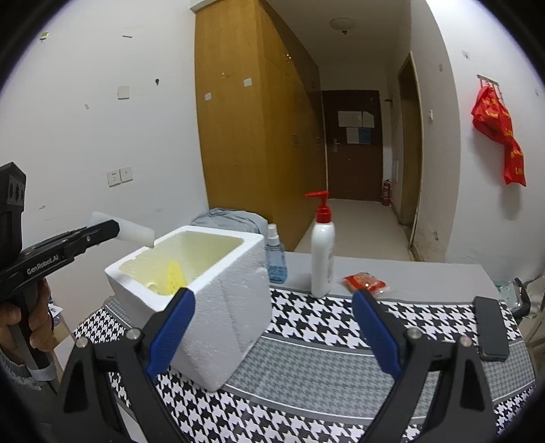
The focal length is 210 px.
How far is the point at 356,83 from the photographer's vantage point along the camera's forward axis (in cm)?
276.2

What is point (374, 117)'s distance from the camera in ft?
9.53

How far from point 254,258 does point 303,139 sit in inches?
87.69

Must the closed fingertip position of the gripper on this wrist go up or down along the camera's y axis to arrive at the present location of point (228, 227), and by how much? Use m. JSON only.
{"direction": "up", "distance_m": 0.070}

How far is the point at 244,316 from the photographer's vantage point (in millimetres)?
258

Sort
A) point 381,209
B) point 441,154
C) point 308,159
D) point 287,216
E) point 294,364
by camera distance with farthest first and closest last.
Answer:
point 381,209 > point 308,159 > point 287,216 > point 441,154 > point 294,364

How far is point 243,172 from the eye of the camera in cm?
148.8

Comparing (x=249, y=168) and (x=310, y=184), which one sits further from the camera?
(x=310, y=184)

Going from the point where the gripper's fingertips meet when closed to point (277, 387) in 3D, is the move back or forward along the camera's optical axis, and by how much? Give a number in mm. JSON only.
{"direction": "forward", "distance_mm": 93}

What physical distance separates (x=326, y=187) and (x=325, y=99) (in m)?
1.67

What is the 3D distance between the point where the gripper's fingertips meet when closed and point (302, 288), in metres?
0.31

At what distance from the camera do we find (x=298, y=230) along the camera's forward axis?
2203mm

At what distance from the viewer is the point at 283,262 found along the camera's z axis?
442mm

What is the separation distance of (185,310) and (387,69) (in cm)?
387.4

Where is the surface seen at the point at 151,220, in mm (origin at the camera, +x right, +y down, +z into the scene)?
(-793, -72, 1203)

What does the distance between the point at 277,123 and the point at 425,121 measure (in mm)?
1315

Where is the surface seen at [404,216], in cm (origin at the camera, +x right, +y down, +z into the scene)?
(176.2, -20.2, 239.5)

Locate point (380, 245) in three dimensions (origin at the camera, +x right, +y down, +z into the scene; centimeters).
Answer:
(115.9, 14.2, 203.5)

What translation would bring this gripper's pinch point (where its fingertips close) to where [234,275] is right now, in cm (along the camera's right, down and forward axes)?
(-4.5, 1.3, 10.2)

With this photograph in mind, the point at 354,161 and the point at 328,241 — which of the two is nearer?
the point at 328,241

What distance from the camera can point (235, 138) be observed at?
4.593ft

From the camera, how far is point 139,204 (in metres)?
1.10

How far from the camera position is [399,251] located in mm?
1848

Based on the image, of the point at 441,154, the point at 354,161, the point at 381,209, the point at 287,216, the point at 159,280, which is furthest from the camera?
the point at 354,161

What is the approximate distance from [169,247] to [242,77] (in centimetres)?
141.5

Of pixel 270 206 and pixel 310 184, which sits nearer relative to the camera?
pixel 270 206

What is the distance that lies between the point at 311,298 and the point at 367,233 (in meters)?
2.22
